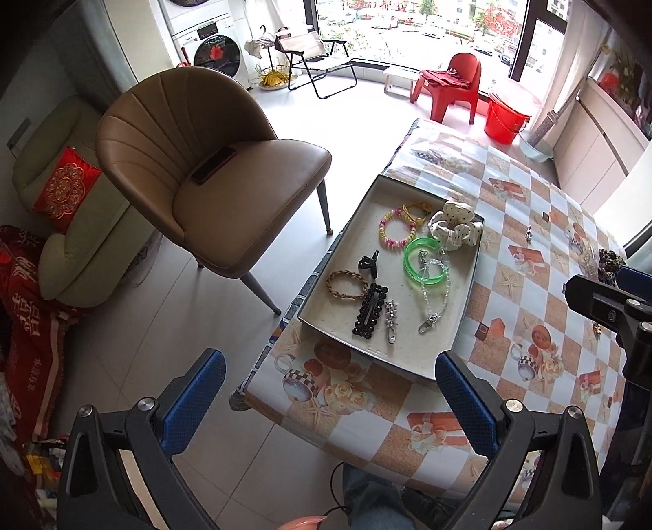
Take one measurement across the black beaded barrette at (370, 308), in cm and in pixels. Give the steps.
Real size ≈ 7.9 cm
Edges: (361, 336), (379, 285)
Size in pixels = sqrt((379 - 361)^2 + (336 - 285)^2) = 54 px
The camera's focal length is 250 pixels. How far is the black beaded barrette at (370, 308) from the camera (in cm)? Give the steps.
Distance = focal length * real size / size in pixels = 250 * 7.9 / 54 = 36.6 cm
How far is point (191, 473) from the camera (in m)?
0.70
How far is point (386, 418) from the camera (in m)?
0.29
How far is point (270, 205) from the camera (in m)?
0.61
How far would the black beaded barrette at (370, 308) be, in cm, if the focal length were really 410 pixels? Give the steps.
Distance = focal length * real size / size in pixels = 410 * 7.9 / 54 = 60.0 cm
